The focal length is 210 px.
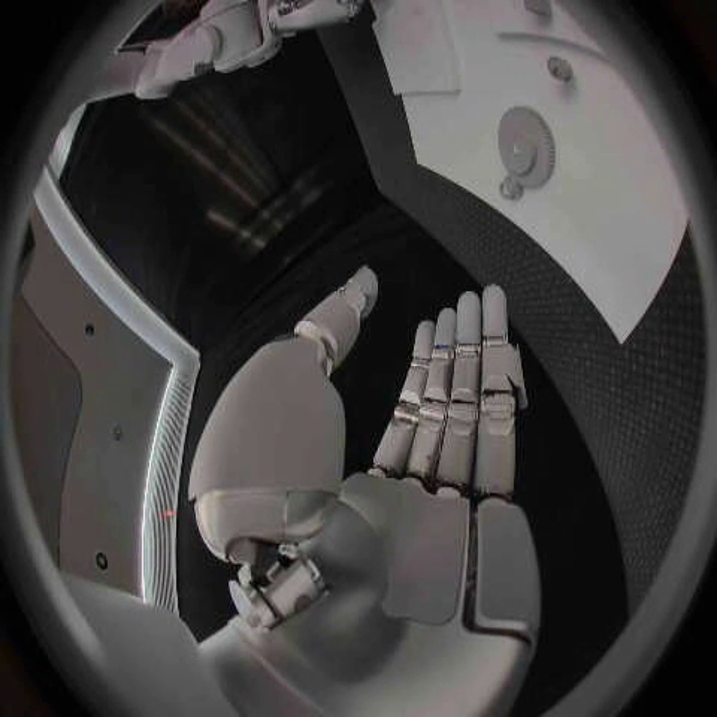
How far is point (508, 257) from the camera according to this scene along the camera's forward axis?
19.8cm

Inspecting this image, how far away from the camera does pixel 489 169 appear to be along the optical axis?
154 millimetres

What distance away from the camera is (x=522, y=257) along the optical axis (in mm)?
175

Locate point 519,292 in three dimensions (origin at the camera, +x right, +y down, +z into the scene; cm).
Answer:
(19.6, -6.8, 20.5)

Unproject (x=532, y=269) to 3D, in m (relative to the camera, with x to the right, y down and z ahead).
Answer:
(0.184, -0.078, 0.167)

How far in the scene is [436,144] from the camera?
0.682 ft

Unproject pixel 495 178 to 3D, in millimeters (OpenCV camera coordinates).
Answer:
(139, -152, 154)

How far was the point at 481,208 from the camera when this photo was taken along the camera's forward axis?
7.94 inches

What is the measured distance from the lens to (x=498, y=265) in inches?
8.88

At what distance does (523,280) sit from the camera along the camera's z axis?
0.19m

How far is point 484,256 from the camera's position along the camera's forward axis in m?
0.25

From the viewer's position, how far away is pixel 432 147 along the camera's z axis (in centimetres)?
22.0
